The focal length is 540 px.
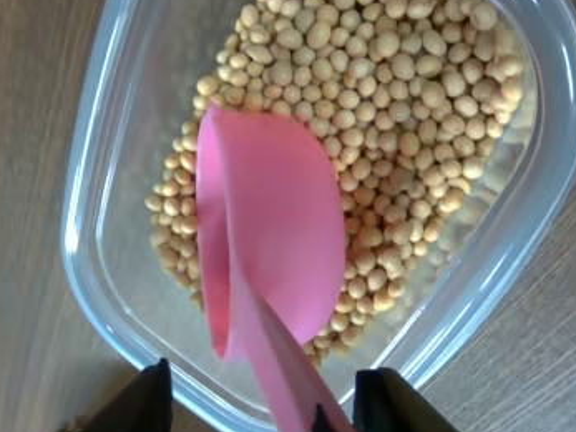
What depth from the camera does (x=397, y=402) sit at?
0.079 meters

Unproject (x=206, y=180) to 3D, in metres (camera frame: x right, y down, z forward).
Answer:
(-0.027, -0.012, 0.175)

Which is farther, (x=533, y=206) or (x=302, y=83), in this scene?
(x=302, y=83)

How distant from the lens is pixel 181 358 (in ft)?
0.614

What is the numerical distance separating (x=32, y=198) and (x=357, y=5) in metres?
0.215

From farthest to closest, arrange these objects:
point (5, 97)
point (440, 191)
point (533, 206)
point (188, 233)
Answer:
point (5, 97) → point (188, 233) → point (440, 191) → point (533, 206)

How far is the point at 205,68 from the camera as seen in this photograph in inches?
6.86

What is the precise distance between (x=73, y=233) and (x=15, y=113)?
133 mm

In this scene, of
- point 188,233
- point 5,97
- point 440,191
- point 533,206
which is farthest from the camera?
point 5,97

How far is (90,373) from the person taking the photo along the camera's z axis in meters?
0.328

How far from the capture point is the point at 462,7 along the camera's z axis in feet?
0.471

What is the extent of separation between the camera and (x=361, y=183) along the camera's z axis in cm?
17.4

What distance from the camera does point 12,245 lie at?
314mm

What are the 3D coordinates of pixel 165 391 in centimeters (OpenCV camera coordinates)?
(-2.0, 2.8, 8.8)

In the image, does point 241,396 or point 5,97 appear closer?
point 241,396

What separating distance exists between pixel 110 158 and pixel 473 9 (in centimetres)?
11.3

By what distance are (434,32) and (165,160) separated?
0.313ft

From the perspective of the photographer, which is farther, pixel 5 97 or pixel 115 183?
pixel 5 97

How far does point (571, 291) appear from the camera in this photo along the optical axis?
0.621ft

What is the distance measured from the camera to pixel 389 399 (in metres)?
0.081

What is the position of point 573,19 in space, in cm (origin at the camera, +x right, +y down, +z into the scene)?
(5.4, -3.7, 10.1)

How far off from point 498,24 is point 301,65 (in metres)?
0.057

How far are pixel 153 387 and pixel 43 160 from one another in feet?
0.746
